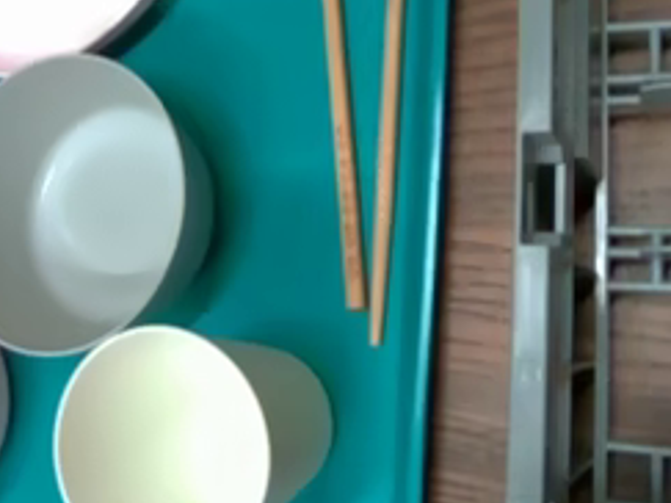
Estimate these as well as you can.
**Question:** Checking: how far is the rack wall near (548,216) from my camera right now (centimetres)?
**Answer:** I'd say 23.7 centimetres.

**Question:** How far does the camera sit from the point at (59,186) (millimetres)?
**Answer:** The point at (59,186) sits about 404 millimetres away.

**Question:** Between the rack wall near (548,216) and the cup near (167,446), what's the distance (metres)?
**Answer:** 0.144 metres

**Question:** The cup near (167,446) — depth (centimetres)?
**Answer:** Looks like 29.4 centimetres.

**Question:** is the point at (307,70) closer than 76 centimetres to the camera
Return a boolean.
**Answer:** true

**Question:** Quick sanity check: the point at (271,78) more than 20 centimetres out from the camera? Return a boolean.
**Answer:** true

